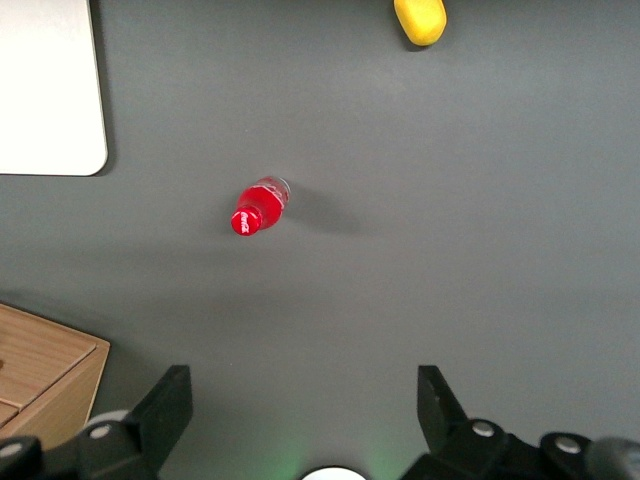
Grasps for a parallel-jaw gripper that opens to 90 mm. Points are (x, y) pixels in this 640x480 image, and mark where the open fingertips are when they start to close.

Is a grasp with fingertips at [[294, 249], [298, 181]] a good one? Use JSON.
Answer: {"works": false, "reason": "misses"}

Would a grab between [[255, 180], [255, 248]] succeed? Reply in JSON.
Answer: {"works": true}

